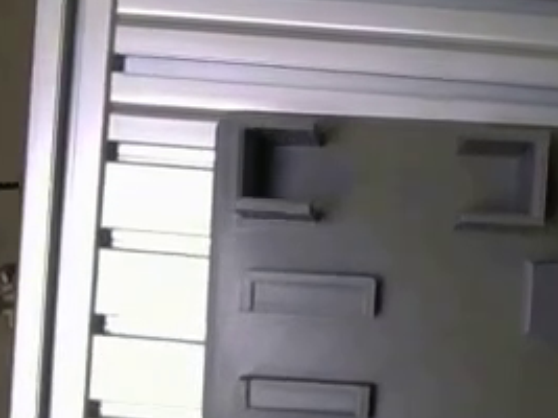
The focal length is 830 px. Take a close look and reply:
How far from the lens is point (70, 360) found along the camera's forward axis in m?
0.382

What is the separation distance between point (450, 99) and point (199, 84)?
0.370ft

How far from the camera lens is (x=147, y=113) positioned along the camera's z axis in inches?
15.39

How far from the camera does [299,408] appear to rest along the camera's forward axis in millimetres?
353

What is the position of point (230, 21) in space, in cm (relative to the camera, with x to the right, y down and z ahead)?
(-2.1, -8.3, 39.0)

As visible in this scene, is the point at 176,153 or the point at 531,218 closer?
the point at 531,218

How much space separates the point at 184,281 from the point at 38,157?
0.087m

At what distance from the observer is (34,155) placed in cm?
39.3

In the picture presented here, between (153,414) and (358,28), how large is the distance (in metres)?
0.198

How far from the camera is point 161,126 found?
15.29 inches

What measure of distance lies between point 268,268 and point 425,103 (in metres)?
0.101

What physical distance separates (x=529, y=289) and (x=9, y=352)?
96.5 centimetres

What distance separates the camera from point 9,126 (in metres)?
1.208

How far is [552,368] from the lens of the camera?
1.143 ft

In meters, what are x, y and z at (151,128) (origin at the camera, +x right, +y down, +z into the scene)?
(-0.057, -0.035, 0.389)

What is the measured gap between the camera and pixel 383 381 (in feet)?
1.167

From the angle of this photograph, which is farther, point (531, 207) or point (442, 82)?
point (442, 82)

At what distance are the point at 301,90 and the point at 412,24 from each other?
5.7 centimetres

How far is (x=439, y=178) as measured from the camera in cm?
36.3

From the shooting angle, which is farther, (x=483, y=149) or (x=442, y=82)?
(x=442, y=82)

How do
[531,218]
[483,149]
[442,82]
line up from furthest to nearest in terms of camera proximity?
[442,82], [483,149], [531,218]

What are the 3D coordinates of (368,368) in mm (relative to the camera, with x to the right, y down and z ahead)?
(40, 70, 357)

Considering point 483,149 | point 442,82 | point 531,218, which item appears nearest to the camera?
point 531,218
